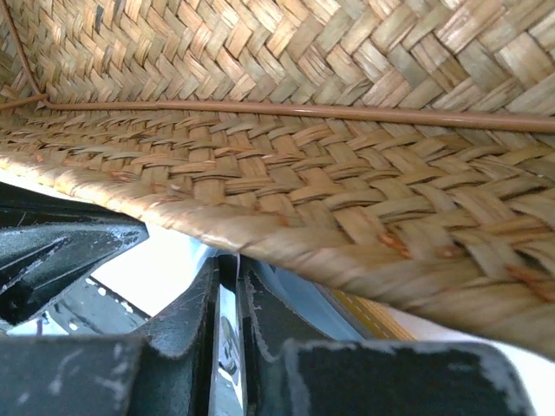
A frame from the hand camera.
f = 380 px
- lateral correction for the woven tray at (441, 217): right
